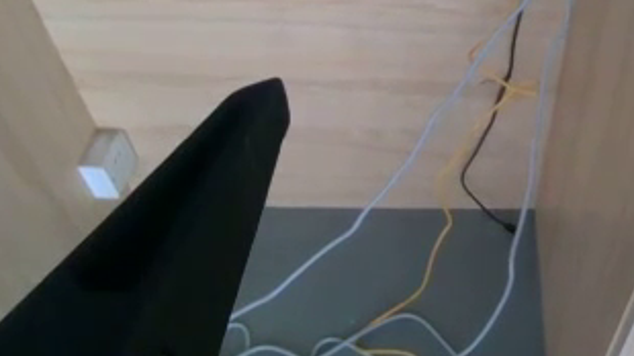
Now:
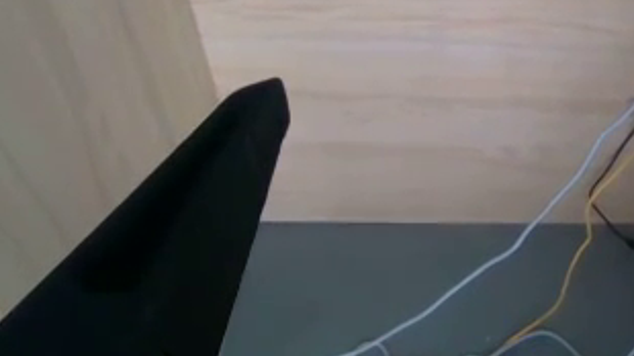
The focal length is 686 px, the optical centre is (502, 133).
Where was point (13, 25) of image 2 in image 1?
out of view
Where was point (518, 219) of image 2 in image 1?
[401, 205]
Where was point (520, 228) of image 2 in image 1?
[402, 213]
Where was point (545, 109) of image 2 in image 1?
[402, 91]
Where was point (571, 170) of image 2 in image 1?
[443, 155]
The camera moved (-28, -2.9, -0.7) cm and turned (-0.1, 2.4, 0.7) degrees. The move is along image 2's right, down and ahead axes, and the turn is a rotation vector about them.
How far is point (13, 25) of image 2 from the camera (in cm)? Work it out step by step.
Same point in image 1: out of view, so can't triangulate
Depth ≈ 57.0 cm
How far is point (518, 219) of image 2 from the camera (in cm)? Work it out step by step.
Same point in image 1: (401, 205)
Lens distortion: small
Corrected for the turn = (401, 205) rotated by (0.1, -2.4, -0.7) degrees = (372, 206)
Shift in x = 372 - 518 = -146 px
Pixels from centre = 372 - 502 = -130 px
Depth = (focal length * move right - pixels from centre * move ahead) / shift = (686 * (-28) - (-130) * (-0.7)) / (-146) = (-19208 - 91) / (-146) = -19299 / (-146) = 132.2 cm
